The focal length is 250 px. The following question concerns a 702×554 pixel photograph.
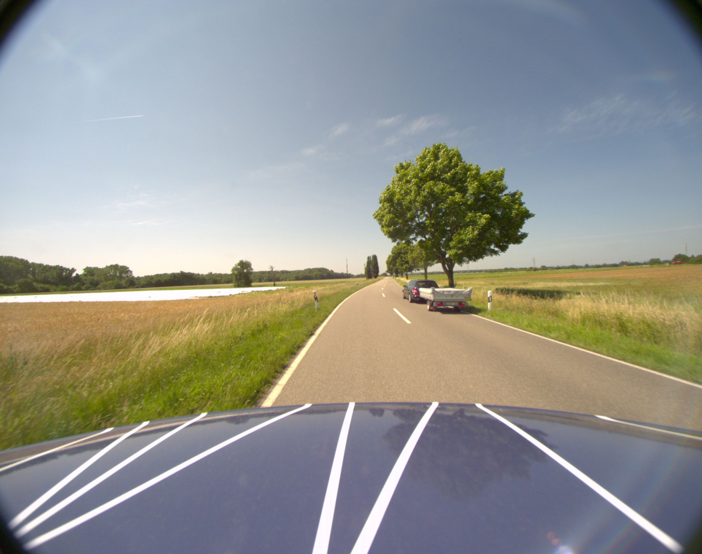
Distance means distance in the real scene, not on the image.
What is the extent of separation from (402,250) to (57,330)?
6624 cm

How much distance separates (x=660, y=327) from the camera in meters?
5.70

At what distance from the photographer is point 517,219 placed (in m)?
17.2

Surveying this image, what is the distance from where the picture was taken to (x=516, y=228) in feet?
58.8

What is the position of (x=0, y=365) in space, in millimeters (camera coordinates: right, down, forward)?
(-8289, 2028, 5815)

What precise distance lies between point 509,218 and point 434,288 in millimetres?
9633

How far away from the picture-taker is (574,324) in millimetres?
7688

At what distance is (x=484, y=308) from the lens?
8.59 m

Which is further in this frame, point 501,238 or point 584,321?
point 501,238

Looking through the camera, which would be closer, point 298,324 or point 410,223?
point 298,324

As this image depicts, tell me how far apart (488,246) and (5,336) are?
27162 mm

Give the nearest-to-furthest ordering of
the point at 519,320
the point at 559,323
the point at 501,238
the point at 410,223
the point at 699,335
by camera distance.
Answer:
the point at 699,335, the point at 559,323, the point at 519,320, the point at 501,238, the point at 410,223

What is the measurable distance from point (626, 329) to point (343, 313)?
9.12 m

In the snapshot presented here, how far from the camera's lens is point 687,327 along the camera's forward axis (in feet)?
17.6

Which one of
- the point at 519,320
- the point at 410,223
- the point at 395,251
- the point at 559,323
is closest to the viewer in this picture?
the point at 559,323

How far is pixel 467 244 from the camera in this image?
1638 centimetres

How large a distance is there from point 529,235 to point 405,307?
12813 mm

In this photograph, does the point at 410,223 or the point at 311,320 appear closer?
the point at 311,320

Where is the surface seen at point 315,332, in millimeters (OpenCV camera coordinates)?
(-1118, 1593, 7431)

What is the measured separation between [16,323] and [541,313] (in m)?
30.8

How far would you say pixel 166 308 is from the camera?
21640 mm

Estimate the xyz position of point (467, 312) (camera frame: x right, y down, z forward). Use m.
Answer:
(4.03, 1.14, 8.65)

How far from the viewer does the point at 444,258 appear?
2215 cm
